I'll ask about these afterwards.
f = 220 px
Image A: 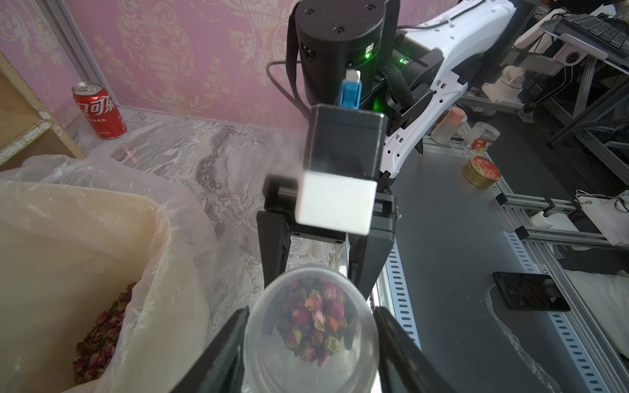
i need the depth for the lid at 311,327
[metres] Approximately 0.090 m.
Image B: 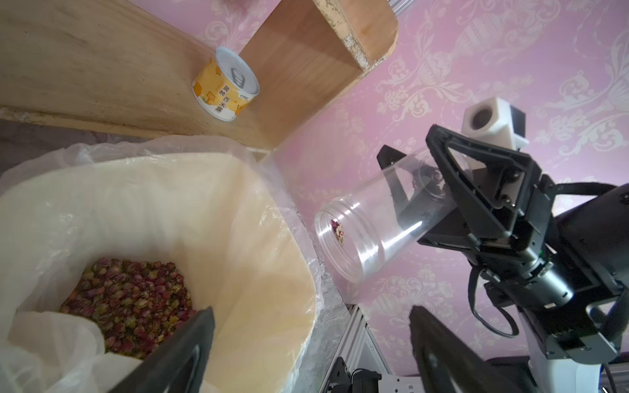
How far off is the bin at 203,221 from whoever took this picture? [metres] It's roughly 0.301 m from the lens.
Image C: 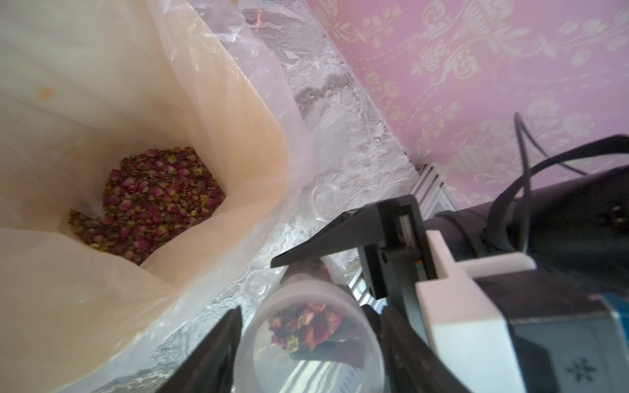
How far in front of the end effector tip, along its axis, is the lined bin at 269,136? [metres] Something like 0.126 m.
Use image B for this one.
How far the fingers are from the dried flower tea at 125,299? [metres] Close to 0.330 m.
